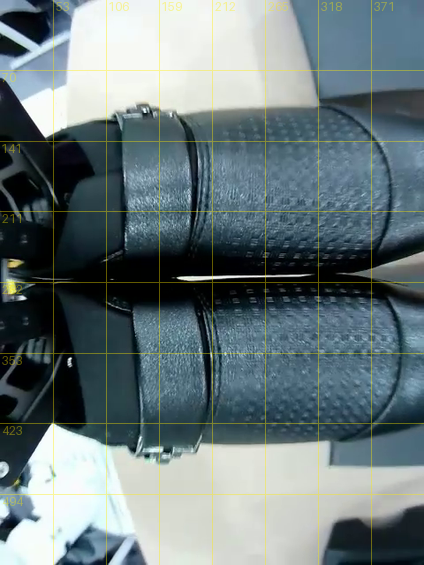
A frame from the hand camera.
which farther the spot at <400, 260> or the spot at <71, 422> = spot at <400, 260>
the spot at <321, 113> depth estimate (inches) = 4.1
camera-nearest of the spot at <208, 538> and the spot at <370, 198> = spot at <370, 198>
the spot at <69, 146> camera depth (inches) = 3.7
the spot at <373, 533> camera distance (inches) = 12.6
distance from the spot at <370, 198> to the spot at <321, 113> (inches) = 1.5
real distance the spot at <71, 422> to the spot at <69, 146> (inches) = 3.7
